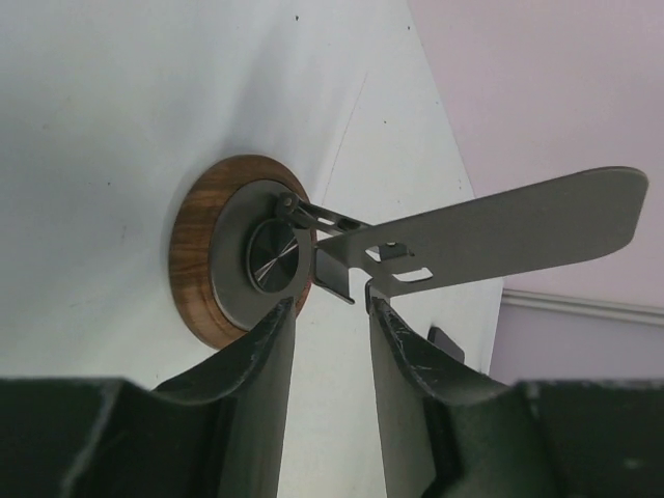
Q: closer one? the point at (118, 90) / the point at (390, 63)
Tell me briefly.
A: The point at (118, 90).
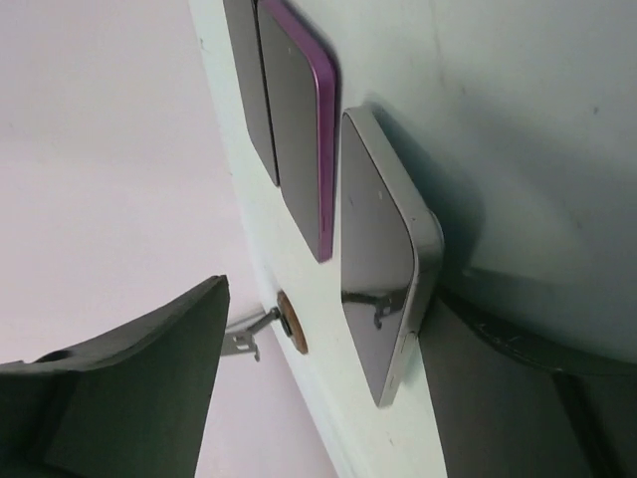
Q: closer one? the point at (134, 356) / the point at (409, 60)
Tell me briefly.
A: The point at (134, 356).
